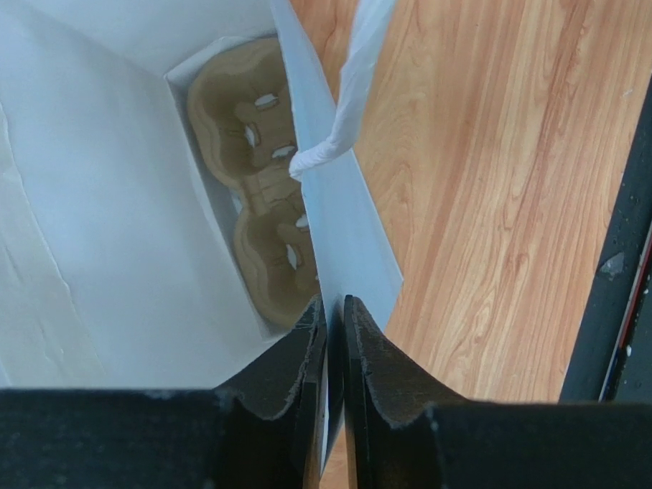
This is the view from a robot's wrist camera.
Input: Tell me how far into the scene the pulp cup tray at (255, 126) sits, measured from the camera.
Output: 33.2 cm
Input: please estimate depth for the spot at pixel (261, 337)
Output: 31.9 cm
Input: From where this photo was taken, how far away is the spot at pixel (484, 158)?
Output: 37.0 cm
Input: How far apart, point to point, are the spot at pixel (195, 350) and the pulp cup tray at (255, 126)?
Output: 16.4 cm
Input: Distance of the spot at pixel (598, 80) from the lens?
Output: 35.4 cm
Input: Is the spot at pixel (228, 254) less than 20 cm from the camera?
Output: no
